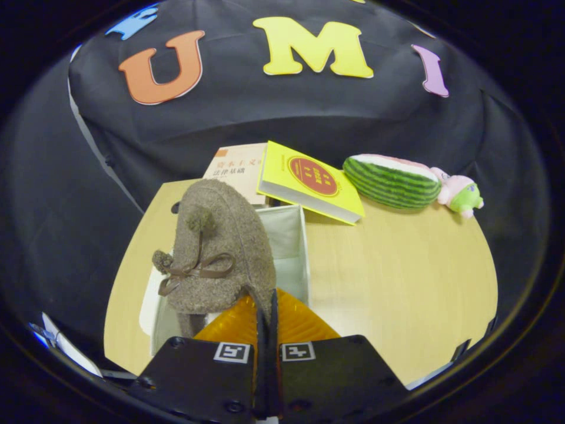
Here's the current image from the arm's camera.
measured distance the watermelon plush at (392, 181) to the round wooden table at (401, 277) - 25.8cm.
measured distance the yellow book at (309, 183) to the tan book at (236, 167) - 19.2cm.
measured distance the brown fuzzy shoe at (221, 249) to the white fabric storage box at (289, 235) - 20.8cm.
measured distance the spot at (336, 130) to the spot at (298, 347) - 70.2cm.
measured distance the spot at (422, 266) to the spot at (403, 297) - 10.6cm.
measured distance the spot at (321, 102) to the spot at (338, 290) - 62.2cm.
